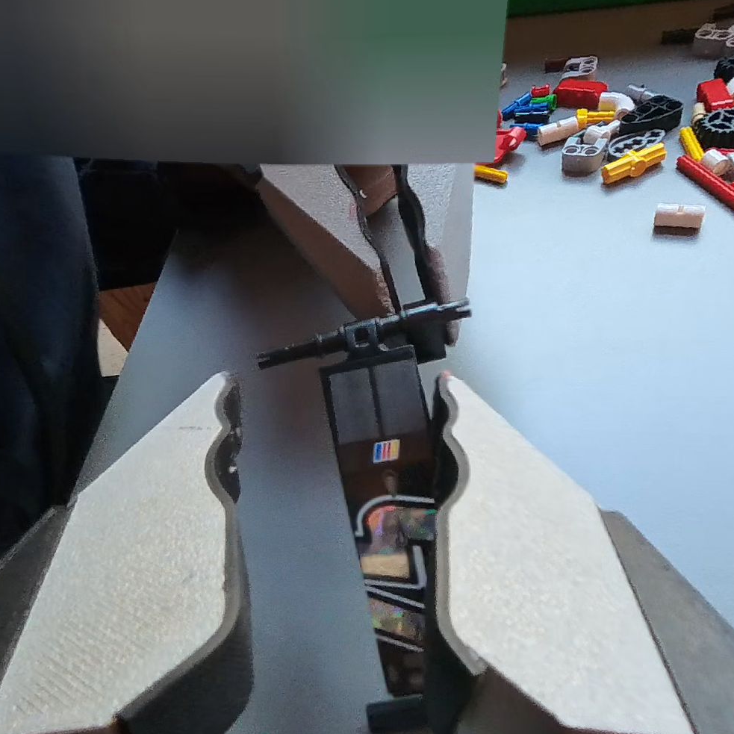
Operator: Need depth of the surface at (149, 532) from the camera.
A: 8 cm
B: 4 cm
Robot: A
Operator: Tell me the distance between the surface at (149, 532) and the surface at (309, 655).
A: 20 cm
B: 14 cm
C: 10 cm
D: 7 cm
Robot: C
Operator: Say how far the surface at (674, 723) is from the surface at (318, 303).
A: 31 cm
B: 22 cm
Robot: B
